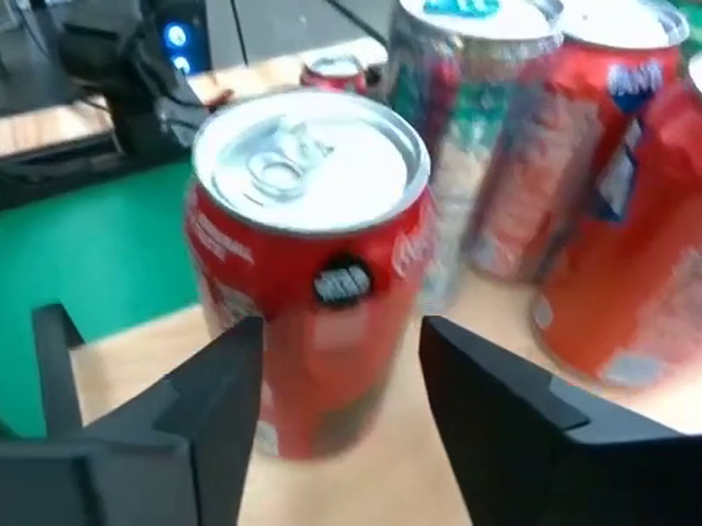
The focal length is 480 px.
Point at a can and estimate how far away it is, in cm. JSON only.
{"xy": [309, 250], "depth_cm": 9.8}
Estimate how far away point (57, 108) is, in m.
0.613
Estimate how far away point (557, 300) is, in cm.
20.2
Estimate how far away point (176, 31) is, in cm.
178.3
